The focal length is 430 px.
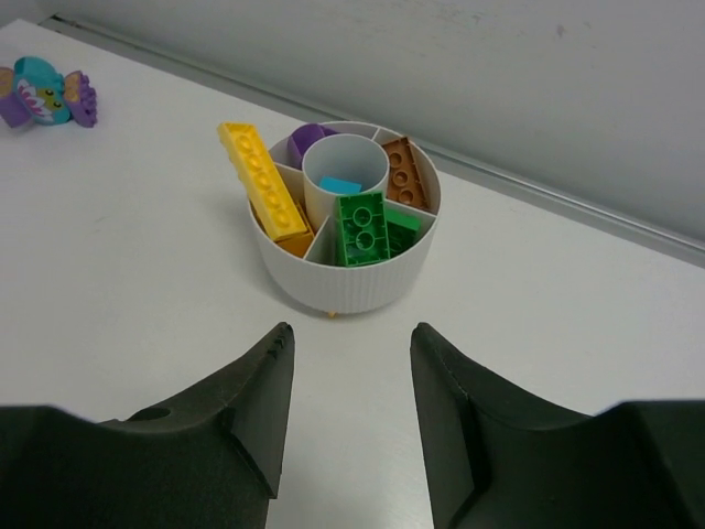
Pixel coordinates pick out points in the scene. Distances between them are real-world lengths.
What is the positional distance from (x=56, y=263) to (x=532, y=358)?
1.414ft

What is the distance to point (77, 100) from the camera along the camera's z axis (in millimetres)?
464

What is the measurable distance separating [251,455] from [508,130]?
480 mm

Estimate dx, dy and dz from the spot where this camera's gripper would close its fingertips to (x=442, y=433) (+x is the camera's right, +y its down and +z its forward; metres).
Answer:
(0.021, 0.014, -0.051)

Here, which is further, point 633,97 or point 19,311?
point 633,97

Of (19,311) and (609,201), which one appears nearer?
(19,311)

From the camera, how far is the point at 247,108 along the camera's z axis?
1.694ft

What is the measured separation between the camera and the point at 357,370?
1.152 feet

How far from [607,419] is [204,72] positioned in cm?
65.0

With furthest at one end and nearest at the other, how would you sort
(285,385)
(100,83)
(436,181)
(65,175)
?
(100,83), (65,175), (436,181), (285,385)

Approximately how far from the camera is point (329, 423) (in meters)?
0.328

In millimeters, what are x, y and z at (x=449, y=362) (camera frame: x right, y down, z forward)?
(23, 23, 106)

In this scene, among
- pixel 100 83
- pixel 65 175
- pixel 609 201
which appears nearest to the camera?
pixel 65 175

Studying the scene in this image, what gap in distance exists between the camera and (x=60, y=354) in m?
0.348

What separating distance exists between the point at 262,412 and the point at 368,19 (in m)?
0.470

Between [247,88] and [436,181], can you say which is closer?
[436,181]

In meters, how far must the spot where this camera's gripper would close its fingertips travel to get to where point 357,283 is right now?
0.162

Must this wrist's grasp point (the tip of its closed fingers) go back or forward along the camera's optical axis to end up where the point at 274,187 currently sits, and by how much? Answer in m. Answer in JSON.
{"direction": "forward", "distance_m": 0.181}

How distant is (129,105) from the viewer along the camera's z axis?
0.511 m

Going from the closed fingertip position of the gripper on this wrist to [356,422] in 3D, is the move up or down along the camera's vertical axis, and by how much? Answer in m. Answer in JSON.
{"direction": "down", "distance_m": 0.095}

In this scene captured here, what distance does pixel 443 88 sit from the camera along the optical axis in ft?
1.581

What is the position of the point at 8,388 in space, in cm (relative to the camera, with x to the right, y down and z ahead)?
(-27.1, 9.4, 33.2)

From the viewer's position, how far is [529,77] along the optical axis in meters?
0.431

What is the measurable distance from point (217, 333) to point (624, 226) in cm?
43.5

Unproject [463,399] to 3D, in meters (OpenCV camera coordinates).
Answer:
(0.020, 0.025, 0.083)

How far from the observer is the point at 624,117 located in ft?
1.372

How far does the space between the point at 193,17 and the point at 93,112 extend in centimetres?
18.9
